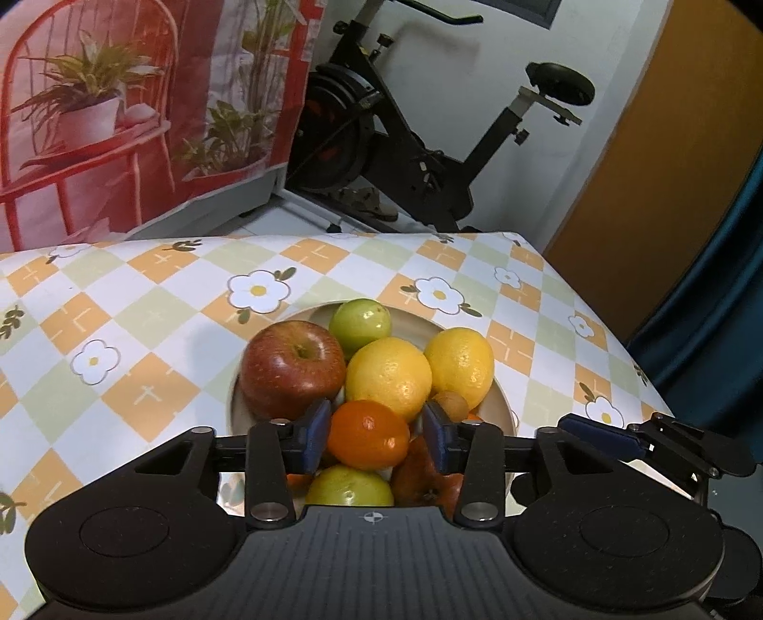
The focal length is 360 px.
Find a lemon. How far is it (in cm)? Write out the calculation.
Location: (390, 373)
Edges: (350, 361), (430, 389)
Apparent span = √((430 − 350)² + (389 − 361)²) = 85 px
Actual span ≈ 5.3 cm
Distance from the camera = focal length × actual span ÷ apparent span = 360 × 5.3 ÷ 85 = 22.4 cm
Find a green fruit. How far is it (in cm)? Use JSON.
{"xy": [340, 485], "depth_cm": 16.5}
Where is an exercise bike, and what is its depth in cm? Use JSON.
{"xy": [337, 147], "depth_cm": 113.7}
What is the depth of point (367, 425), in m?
0.17
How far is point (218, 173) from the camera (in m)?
0.88
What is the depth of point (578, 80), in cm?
63.2
